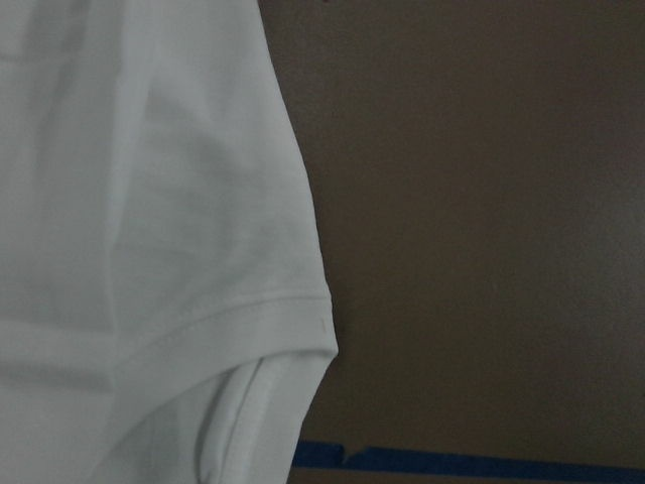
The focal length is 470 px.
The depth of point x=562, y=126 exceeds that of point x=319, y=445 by 99 mm.
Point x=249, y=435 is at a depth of 169 mm.
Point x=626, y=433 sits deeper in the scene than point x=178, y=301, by 135 mm.
